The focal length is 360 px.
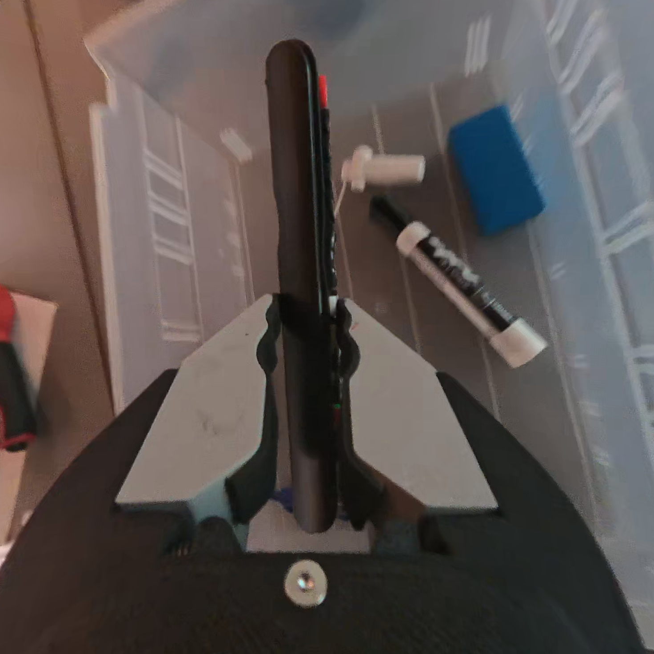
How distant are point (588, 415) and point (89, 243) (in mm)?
378

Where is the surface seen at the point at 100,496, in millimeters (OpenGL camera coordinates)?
(-41, -31, -62)

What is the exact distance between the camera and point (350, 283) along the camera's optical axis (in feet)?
0.754

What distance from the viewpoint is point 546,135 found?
0.583 ft

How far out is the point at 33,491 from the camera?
0.300 metres

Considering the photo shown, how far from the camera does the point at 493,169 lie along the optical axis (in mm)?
197

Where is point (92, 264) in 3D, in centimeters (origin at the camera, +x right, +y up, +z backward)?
(-20.5, 5.4, -30.1)

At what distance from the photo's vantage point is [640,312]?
0.135 meters

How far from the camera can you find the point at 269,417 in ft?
0.262

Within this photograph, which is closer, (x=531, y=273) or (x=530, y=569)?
(x=530, y=569)

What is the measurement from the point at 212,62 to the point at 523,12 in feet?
0.508

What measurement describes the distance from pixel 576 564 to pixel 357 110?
25.3 centimetres

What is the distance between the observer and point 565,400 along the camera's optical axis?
0.629 feet

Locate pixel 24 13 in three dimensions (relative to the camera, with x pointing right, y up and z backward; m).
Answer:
(-0.307, 0.316, -0.353)

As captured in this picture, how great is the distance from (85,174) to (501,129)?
33.1cm

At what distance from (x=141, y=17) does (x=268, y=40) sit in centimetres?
5.9

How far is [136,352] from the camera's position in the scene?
16.3 centimetres

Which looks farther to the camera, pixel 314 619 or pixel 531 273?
pixel 531 273

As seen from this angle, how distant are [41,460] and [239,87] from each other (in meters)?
0.339

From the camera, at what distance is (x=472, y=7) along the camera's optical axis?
0.185 meters
